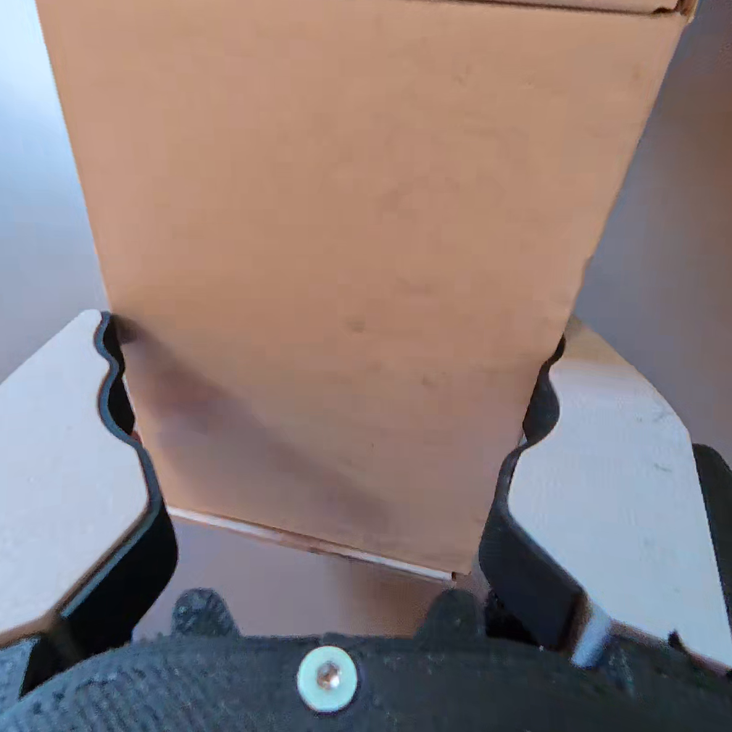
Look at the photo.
Please tell me the depth of the spot at (508, 1) as seen from the camera.
[A] 0.7 inches
[B] 5.7 inches
[C] 1.4 inches
[D] 2.8 inches
=> D
From where the camera is, is the mailer box near (334, 208) the more distant one compared to the spot at (553, 574)?
[A] Yes
[B] No
=> A
Quick check: how far is the spot at (199, 71) from the mailer box near (334, 208)?
[A] 2.5 inches
[B] 1.3 inches
=> B
Need the farther of the spot at (221, 288) and the spot at (460, 115) from the camera.
[A] the spot at (460, 115)
[B] the spot at (221, 288)
=> B
what depth is the spot at (408, 237) at
[A] 3.8 inches
[B] 1.7 inches
[C] 0.8 inches
=> A
